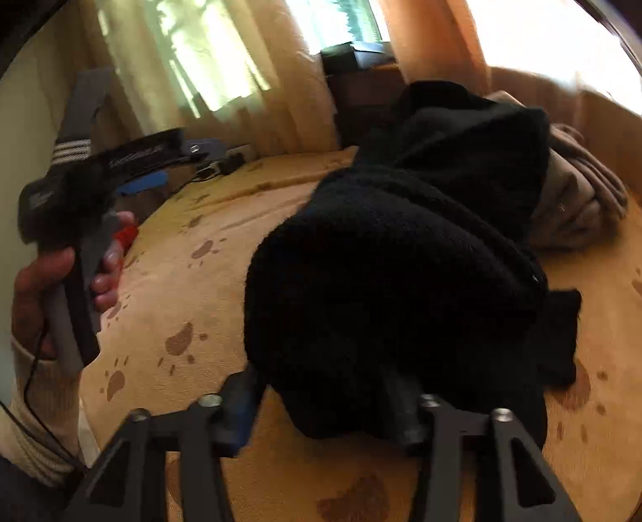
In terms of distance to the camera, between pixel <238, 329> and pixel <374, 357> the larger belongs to pixel <238, 329>.
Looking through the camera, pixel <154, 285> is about 0.353 m away.
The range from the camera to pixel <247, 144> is 0.654 m.
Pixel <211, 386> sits 0.179 m from the camera.
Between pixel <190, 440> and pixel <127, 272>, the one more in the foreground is pixel <190, 440>.
